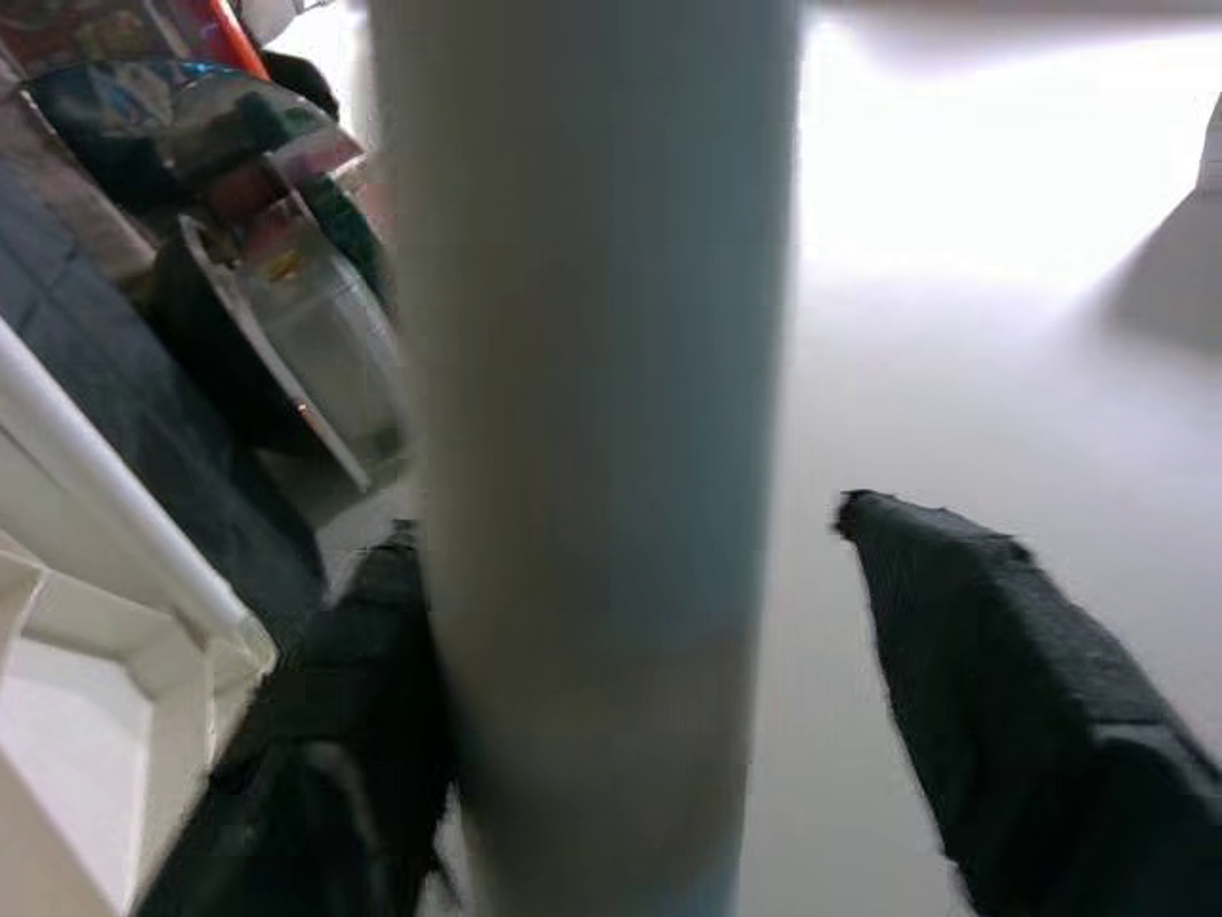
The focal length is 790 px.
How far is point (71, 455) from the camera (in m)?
0.418
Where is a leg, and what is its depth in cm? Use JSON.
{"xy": [590, 480], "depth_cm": 5.9}
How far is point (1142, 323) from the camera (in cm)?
83.8
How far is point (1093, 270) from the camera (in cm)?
88.0
